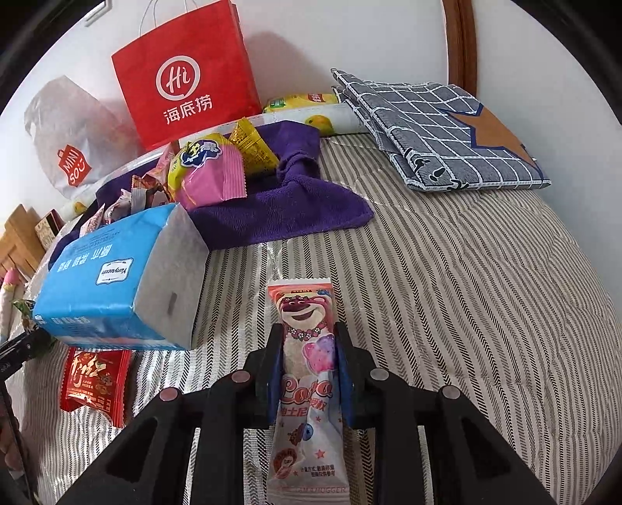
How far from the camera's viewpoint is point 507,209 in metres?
0.177

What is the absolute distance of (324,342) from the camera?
9.8 centimetres

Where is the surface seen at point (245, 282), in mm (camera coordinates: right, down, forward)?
(-41, 9, 157)

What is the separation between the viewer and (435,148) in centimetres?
20.2

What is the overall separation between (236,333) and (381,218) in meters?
0.137

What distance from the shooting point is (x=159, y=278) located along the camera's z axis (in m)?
0.108

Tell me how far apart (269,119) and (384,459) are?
372 mm

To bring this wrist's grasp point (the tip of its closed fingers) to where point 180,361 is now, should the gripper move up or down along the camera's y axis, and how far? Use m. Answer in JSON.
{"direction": "down", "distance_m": 0.018}

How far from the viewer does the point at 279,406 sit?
85 millimetres

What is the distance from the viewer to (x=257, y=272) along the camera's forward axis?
16.2 cm

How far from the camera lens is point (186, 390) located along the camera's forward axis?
0.360 ft

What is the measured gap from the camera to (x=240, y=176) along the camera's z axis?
15.5 cm

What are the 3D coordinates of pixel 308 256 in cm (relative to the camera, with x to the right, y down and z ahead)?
(0.1, -1.0, 16.6)

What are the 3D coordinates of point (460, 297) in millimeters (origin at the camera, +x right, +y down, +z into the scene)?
(97, 17, 128)

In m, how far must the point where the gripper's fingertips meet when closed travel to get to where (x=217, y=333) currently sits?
0.055

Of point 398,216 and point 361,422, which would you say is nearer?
point 361,422

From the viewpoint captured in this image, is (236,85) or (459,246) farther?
(236,85)

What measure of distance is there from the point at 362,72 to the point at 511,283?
1.622ft

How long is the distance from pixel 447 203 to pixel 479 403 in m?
0.169

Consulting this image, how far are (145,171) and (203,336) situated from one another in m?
0.321

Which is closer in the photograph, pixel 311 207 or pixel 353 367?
pixel 353 367

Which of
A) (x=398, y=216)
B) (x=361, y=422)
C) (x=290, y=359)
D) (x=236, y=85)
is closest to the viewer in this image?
(x=361, y=422)

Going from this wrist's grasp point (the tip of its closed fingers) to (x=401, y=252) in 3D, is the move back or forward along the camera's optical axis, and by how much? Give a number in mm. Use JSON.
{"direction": "forward", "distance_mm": 28}

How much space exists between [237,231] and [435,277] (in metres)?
0.142

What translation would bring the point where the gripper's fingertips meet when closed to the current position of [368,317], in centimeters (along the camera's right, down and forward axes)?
(3.3, -1.0, 0.0)

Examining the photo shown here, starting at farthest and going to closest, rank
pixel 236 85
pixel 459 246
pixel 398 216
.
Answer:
pixel 236 85, pixel 398 216, pixel 459 246

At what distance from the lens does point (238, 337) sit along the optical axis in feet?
0.429
